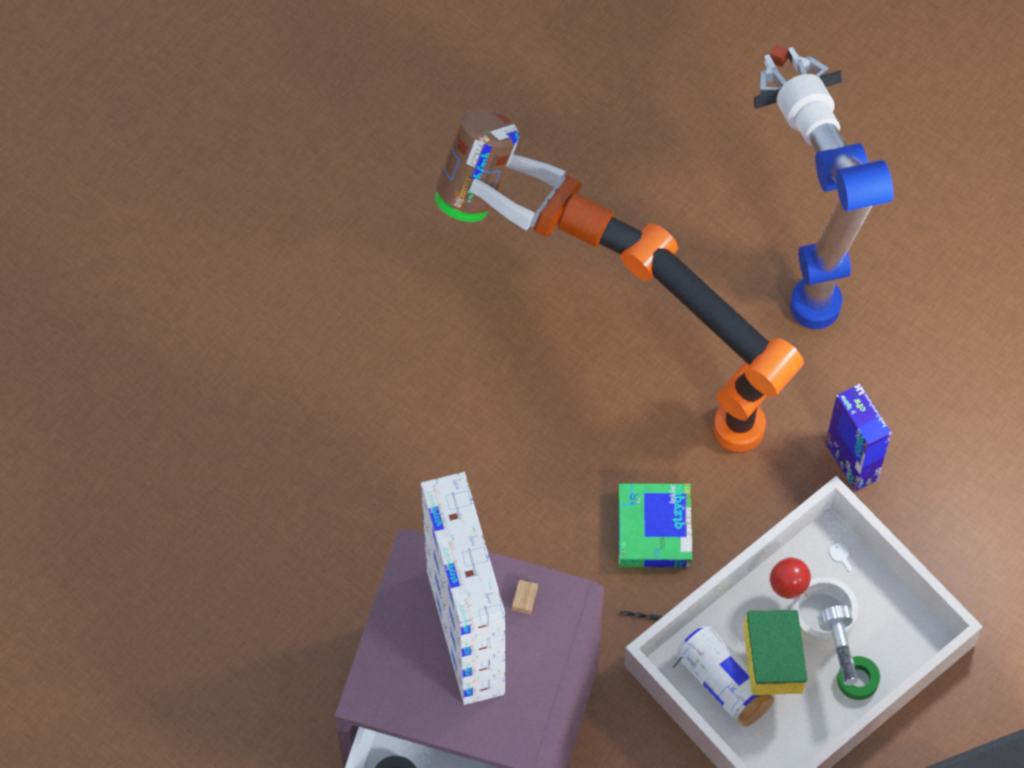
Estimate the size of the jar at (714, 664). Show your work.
True span: about 15.1 cm
Endpoints: (688, 636), (761, 715)
Span in pixels = sqrt((761 - 688)^2 + (715 - 636)^2) = 108 px
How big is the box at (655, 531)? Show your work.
True span: about 12.3 cm
Endpoints: (655, 484), (655, 566)
Span in pixels = 566 - 484 = 82 px
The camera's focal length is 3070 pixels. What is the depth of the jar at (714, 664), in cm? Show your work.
Depth = focal length * true span / span in pixels = 3070 * 15.1 / 108 = 429.2 cm
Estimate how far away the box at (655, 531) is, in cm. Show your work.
Depth = focal length * true span / span in pixels = 3070 * 12.3 / 82 = 460.5 cm
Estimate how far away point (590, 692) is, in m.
4.32
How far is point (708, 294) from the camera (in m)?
4.31
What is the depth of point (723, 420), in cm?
446.8
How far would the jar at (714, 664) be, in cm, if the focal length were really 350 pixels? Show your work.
Depth = focal length * true span / span in pixels = 350 * 15.1 / 108 = 48.9 cm
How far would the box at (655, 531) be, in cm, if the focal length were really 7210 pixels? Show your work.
Depth = focal length * true span / span in pixels = 7210 * 12.3 / 82 = 1081.5 cm
